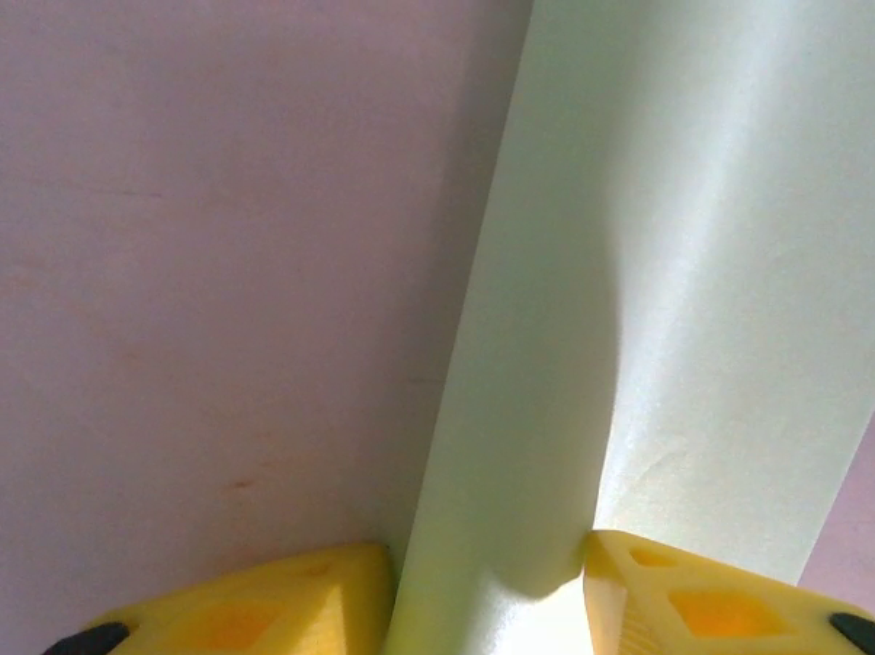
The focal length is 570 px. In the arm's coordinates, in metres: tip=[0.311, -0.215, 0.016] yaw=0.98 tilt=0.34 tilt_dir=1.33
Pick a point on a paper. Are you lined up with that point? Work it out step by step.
Paper: pixel (698, 291)
Spot straight below the gripper: (475, 560)
Gap right in the image ≈ 0.034 m
Gap up in the image ≈ 0.043 m
Image right, in the arm's axes = (cos(yaw), sin(yaw)) = (cos(0.98), sin(0.98)) = (0.557, 0.830)
Image up, in the arm's axes = (-sin(yaw), cos(yaw)) = (-0.830, 0.557)
Move = gap right * image right + gap up * image up = 0.034 * (0.557, 0.830) + 0.043 * (-0.830, 0.557) = (-0.017, 0.052) m
Goal = tip + move = (0.311, -0.215) + (-0.017, 0.052) = (0.294, -0.163) m
Length of the move = sqrt((-0.017)^2 + 0.052^2) = 0.055 m
Lined up (within 0.02 m)? 0.055 >= 0.02, so no
